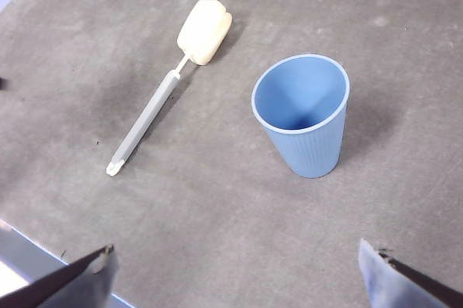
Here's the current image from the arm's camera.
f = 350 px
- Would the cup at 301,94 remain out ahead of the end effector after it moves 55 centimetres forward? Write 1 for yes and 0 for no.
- 0
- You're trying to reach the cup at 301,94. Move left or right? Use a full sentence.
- In this image, the cup at 301,94 sits on the gripper's right.
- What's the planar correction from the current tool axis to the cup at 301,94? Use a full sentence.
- To line the gripper up with the cup at 301,94 in its own frame, it should move 5.8 centimetres right and 3.2 centimetres up.
